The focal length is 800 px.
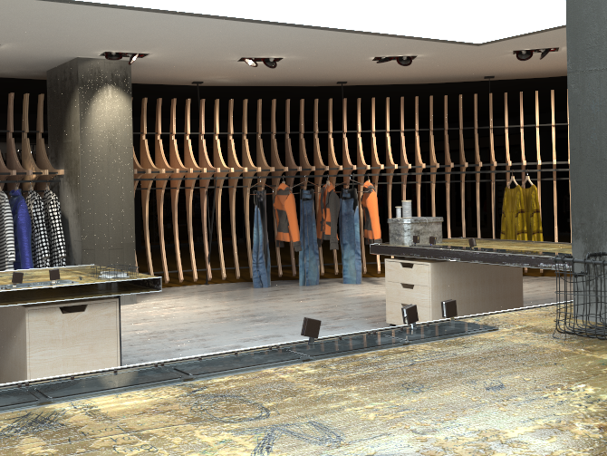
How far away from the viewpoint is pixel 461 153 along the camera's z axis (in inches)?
437

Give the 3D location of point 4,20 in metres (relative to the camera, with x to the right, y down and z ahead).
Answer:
(-2.57, -1.78, 6.67)

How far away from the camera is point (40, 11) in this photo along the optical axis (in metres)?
6.39

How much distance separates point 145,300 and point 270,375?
7286mm

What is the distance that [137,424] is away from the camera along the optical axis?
187 centimetres

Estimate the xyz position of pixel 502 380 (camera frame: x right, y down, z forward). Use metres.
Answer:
(0.54, 0.41, 2.26)

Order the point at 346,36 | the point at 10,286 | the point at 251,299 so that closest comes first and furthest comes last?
the point at 10,286 → the point at 346,36 → the point at 251,299

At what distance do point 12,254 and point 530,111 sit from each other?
13.4m

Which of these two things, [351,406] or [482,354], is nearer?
[351,406]

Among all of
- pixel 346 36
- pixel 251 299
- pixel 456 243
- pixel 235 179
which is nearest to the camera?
pixel 456 243

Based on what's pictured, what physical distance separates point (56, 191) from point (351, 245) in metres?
3.83

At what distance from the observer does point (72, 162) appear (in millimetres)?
8908

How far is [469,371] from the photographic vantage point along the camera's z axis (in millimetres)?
2369

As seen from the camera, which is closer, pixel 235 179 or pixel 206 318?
pixel 206 318

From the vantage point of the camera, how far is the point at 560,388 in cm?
216

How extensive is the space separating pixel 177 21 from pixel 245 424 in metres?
5.67

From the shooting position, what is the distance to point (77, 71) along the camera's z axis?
8.65 m

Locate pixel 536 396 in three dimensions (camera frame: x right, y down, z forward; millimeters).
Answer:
(585, 422, 2086)

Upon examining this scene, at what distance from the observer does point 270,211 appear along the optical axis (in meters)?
19.4

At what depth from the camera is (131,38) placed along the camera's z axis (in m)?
7.68

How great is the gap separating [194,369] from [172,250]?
49.4 feet

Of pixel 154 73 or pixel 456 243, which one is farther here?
pixel 154 73

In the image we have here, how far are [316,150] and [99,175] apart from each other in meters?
3.44
